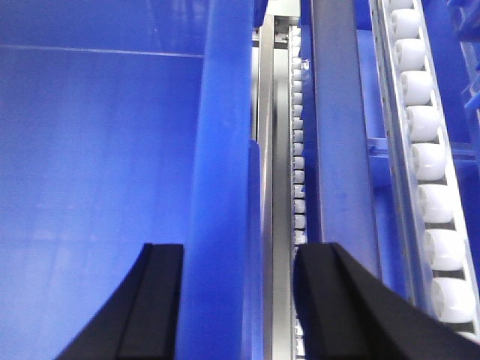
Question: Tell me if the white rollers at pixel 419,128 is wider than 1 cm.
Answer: yes

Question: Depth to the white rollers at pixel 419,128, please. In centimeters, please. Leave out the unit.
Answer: 30

